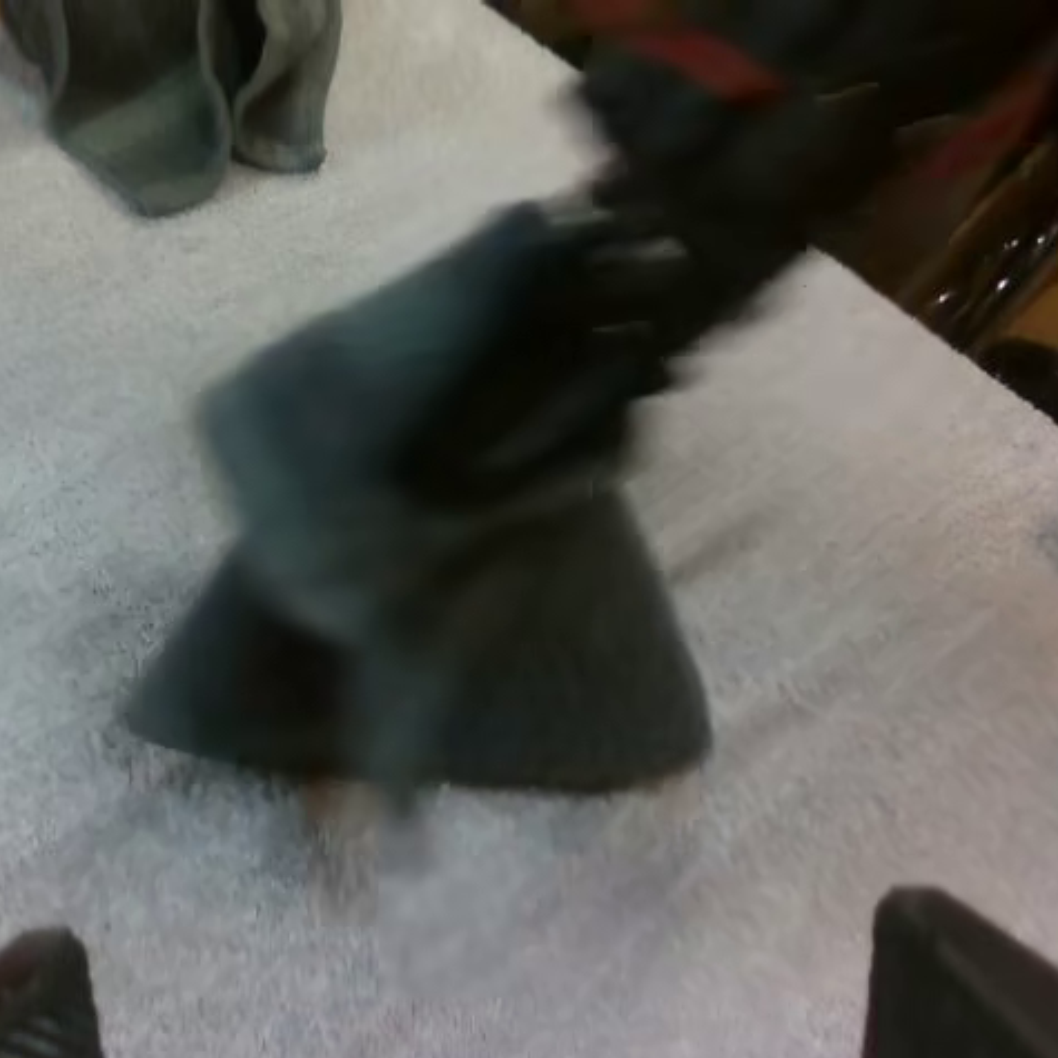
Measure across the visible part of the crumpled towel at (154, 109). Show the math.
Real size ~ 12.3 cm
Opposite edges: (47, 109), (324, 109)
Apparent size = 324 - 47 = 277 px
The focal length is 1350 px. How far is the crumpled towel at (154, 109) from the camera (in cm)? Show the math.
Distance from the camera = focal length * real size / apparent size = 1350 * 12.3 / 277 = 59.9 cm
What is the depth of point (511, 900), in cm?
43.2
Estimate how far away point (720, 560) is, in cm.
54.5
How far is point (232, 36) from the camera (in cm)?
59.8
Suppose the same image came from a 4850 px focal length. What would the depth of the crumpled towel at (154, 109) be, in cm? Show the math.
Distance from the camera = focal length * real size / apparent size = 4850 * 12.3 / 277 = 215.4 cm
